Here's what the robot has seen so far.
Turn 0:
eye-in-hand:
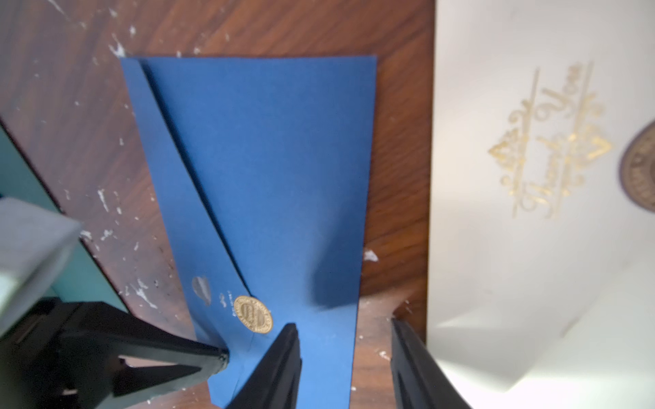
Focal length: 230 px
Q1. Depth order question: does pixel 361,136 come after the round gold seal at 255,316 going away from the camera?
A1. no

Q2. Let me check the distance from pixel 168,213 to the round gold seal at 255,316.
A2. 7.4 cm

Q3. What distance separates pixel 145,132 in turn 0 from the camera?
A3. 11.8 cm

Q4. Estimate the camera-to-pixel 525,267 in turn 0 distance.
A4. 7.3 cm

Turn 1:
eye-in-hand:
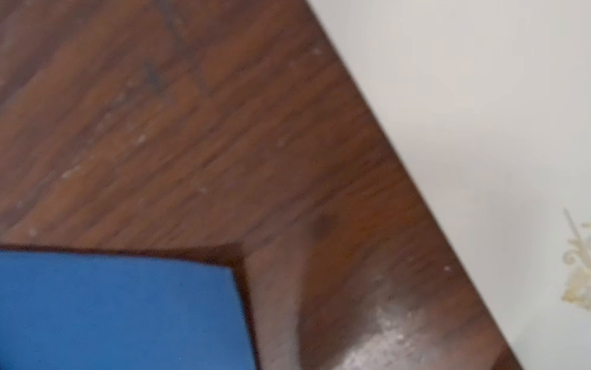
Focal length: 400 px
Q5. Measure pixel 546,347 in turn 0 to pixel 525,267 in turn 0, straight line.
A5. 3.0 cm

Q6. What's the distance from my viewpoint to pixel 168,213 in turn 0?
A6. 13.2 cm

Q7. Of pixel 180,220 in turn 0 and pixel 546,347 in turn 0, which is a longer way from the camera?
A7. pixel 180,220 in turn 0

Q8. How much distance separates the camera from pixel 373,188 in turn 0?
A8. 8.6 cm

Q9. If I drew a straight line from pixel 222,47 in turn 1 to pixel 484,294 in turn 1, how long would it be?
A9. 7.8 cm

